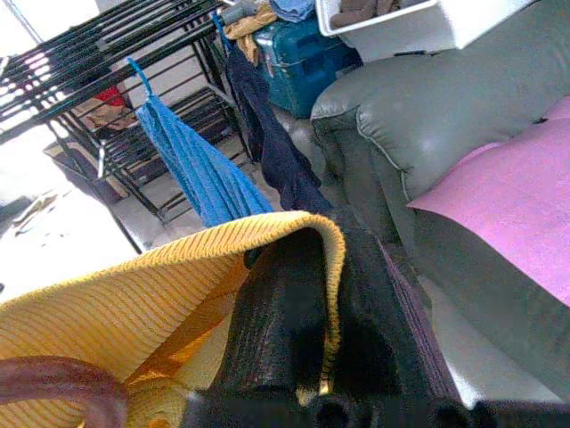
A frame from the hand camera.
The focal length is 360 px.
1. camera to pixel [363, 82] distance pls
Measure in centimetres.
approximately 86.0 cm
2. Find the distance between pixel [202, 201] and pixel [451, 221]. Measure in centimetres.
approximately 44.0 cm
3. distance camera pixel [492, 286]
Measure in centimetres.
approximately 57.0 cm
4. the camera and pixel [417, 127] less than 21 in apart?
no
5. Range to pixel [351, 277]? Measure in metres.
approximately 0.061 m
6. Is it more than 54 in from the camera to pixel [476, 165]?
no
